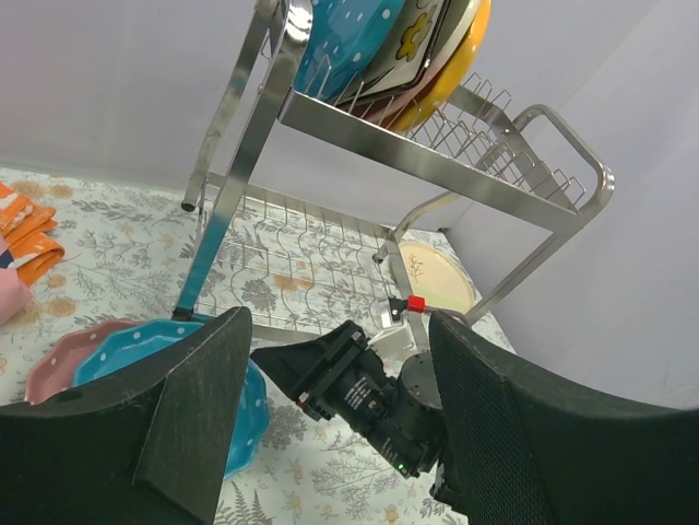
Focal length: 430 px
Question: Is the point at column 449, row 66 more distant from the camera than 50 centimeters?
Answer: no

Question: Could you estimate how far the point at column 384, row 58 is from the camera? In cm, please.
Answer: Somewhere near 36.6 centimeters.

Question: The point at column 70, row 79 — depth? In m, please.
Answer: 0.568 meters.

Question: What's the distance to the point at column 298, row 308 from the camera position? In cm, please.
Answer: Its depth is about 68.9 centimeters.

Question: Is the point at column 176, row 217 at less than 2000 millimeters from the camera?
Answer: yes

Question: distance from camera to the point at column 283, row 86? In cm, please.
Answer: That's 32.9 centimeters.

